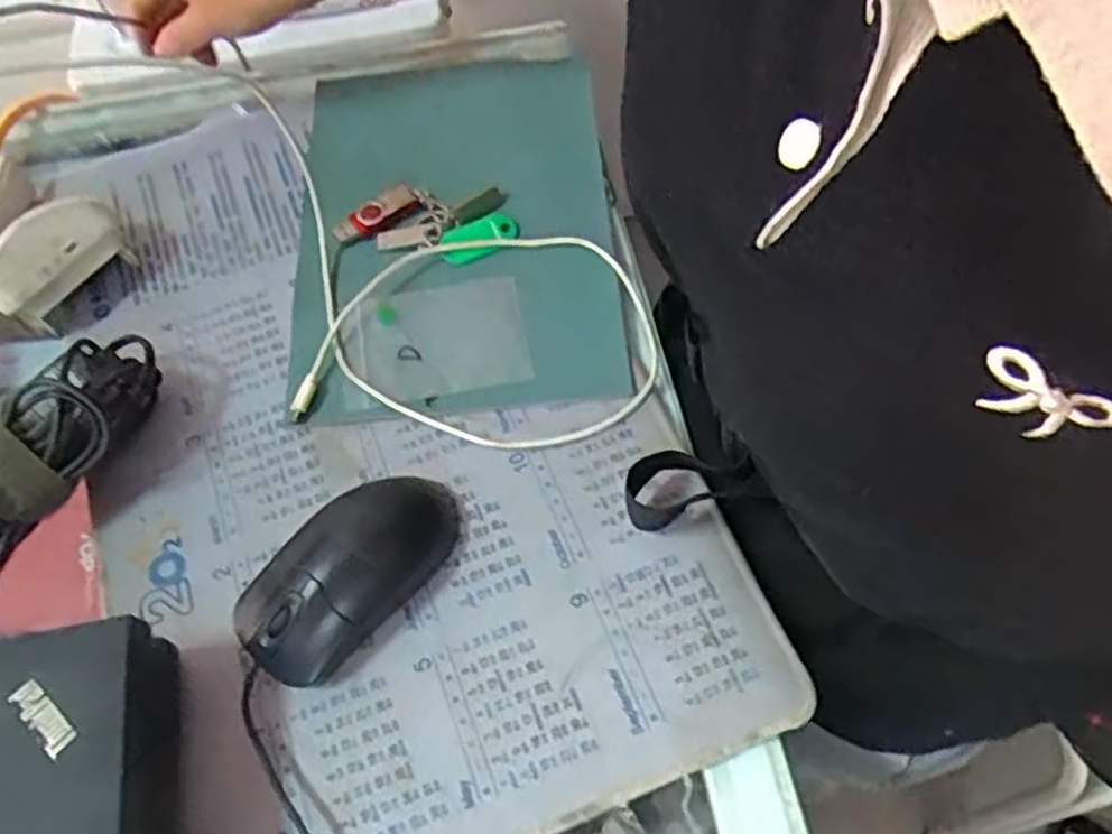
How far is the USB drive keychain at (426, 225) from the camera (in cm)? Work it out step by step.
Endpoints: (333, 229), (504, 203)
True size: about 10.4 cm
Apparent size = sqrt((504 - 333)^2 + (229 - 203)^2) = 173 px
Focal length: about 820 px
Depth = focal length * true size / apparent size = 820 * 10.4 / 173 = 49.3 cm
